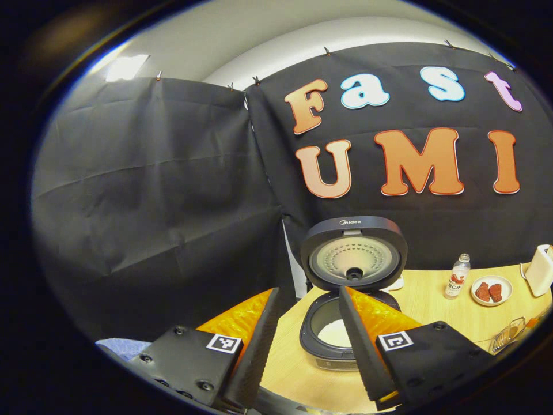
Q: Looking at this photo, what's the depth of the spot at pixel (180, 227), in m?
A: 0.684 m
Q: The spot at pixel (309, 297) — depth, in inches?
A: 25.3 in
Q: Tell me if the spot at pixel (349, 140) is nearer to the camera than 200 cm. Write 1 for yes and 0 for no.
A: 1
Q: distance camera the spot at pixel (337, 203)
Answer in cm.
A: 88.2 cm
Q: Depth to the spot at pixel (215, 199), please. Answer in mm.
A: 849 mm
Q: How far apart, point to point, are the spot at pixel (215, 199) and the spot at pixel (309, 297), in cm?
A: 64.9 cm
